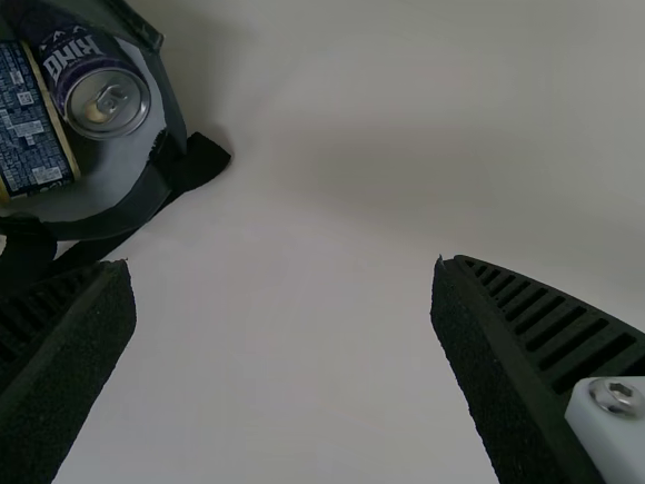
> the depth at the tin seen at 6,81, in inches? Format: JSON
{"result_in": 10.2}
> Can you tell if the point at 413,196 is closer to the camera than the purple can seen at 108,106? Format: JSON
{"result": true}
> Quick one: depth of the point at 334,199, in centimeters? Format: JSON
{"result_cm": 25.4}
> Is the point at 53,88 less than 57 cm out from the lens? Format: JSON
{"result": true}
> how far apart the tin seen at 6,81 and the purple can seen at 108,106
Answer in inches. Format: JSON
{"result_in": 2.3}
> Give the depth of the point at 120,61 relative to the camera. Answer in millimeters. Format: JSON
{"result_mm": 273}
